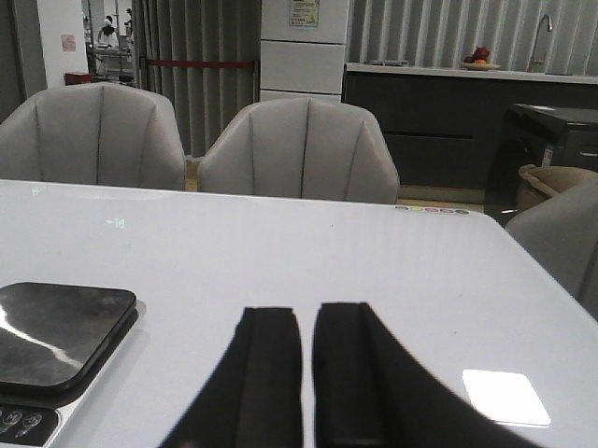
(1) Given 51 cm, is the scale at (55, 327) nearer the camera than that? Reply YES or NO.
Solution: YES
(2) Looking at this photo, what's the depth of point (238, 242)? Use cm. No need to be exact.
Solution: About 68 cm
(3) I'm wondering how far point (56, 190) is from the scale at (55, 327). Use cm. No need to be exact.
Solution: About 55 cm
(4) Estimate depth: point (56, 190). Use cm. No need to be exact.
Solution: About 87 cm
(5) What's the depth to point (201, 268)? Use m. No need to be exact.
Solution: About 0.60 m
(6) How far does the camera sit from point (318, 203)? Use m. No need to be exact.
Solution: About 0.87 m
